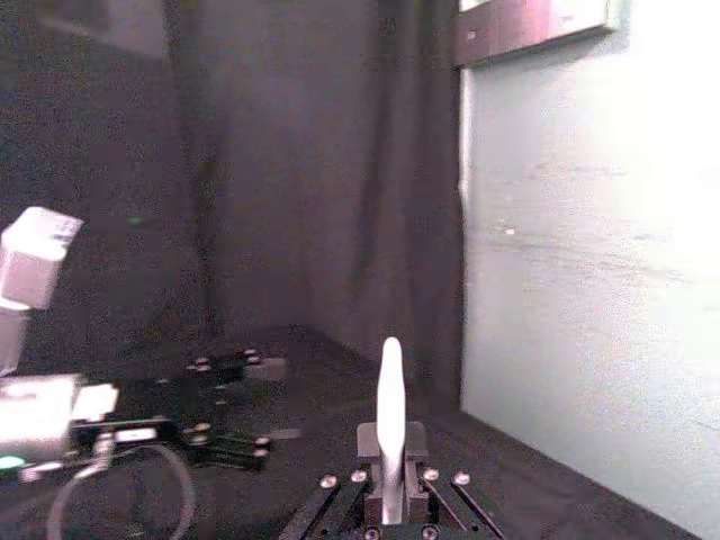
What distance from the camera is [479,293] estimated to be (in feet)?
2.849

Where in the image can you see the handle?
(390, 411)

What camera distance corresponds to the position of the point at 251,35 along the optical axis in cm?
70.1

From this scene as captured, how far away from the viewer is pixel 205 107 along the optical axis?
0.698m

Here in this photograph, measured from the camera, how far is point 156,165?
682 millimetres

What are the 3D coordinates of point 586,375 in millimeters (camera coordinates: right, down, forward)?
(367, 169, 711)

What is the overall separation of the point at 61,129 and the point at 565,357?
0.844 metres

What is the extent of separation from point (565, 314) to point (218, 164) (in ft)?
2.043

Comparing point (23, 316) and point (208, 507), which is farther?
point (208, 507)

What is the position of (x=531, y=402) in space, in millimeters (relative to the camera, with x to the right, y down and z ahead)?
(314, 239, 803)

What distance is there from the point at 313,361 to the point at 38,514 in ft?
1.250

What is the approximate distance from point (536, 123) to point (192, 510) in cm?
71.4

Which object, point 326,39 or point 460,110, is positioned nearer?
point 326,39

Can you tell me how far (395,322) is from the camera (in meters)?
0.901

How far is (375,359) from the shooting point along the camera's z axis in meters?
0.908

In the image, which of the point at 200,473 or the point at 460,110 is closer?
the point at 200,473

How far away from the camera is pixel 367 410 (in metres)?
0.541

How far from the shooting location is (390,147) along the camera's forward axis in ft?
2.697
